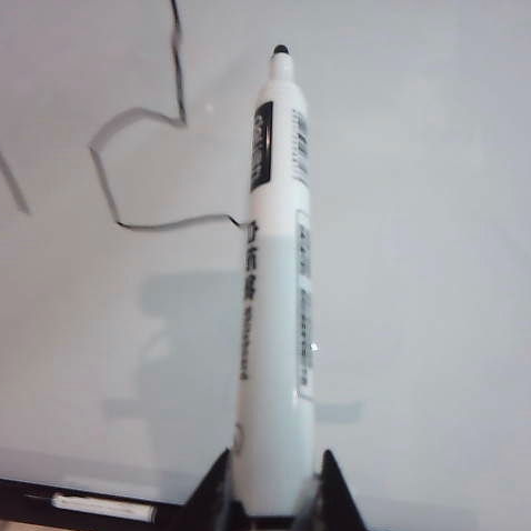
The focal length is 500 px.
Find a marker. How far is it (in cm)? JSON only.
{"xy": [271, 460], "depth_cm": 8.8}
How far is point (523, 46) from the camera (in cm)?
60.5
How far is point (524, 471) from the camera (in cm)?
43.5
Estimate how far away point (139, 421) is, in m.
0.466
